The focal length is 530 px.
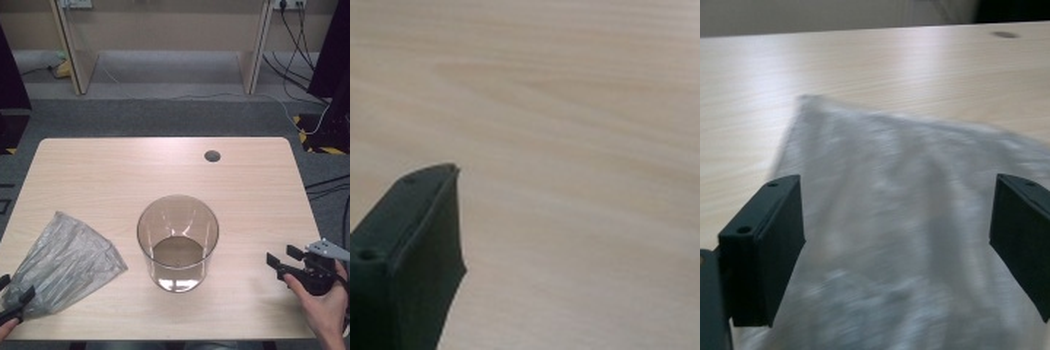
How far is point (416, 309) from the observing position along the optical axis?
78 mm

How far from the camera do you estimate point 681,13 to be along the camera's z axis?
9.26 inches

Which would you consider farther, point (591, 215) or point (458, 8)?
point (458, 8)

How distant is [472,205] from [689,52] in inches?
4.35

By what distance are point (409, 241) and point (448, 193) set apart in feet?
0.063

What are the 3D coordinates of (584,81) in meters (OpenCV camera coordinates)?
(0.026, -0.040, 0.223)

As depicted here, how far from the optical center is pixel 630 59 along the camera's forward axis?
0.225 m

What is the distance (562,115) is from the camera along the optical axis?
0.214 m

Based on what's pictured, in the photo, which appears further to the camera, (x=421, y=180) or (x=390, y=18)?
(x=390, y=18)

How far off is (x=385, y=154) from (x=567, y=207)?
8.8 centimetres

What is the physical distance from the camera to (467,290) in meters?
0.175

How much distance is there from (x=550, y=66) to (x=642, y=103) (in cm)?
5.0

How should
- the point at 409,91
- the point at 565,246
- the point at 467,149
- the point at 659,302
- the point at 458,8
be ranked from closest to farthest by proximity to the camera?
the point at 659,302, the point at 565,246, the point at 467,149, the point at 409,91, the point at 458,8

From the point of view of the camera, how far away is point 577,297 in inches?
6.42

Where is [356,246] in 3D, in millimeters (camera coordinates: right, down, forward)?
(-23, 10, 74)

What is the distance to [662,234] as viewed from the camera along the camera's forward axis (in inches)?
6.62

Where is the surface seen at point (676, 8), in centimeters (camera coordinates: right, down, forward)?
(7.1, -7.7, 23.8)

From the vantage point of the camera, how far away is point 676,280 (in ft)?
0.516

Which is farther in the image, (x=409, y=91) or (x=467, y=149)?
(x=409, y=91)

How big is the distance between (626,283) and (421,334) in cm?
9.4

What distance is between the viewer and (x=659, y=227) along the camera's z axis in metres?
0.170

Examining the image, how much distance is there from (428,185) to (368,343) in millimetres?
29

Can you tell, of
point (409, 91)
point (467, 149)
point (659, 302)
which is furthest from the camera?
point (409, 91)
